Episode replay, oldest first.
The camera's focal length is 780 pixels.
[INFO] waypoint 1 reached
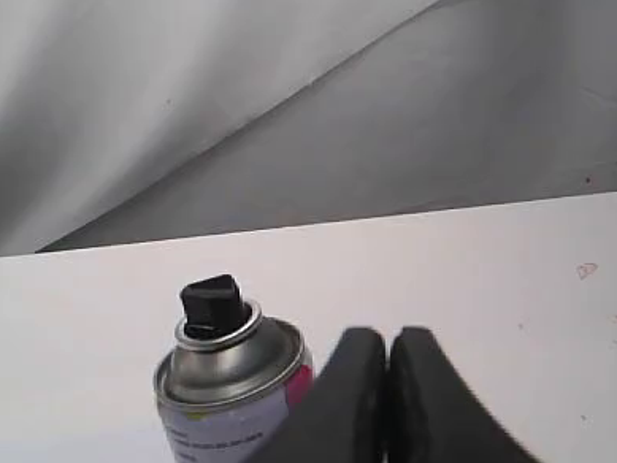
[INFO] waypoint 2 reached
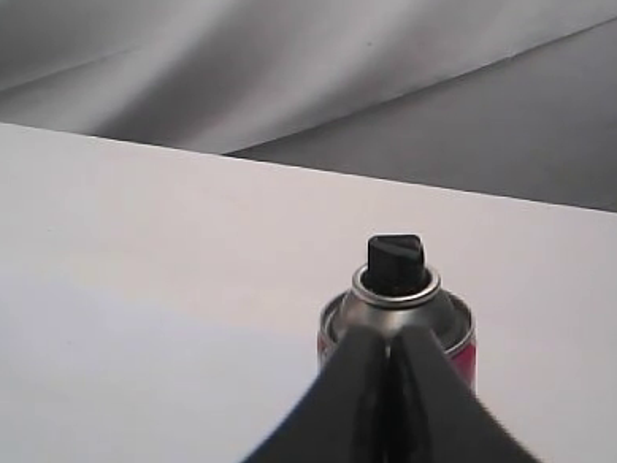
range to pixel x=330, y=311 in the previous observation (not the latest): 56.5 cm
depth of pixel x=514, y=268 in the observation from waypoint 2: 57.4 cm
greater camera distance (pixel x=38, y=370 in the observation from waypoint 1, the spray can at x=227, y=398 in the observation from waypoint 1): pixel x=38, y=370 in the observation from waypoint 1
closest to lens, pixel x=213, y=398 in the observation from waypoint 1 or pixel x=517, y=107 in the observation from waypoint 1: pixel x=213, y=398 in the observation from waypoint 1
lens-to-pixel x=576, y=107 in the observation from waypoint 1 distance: 92.0 cm
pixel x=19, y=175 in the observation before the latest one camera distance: 102.9 cm
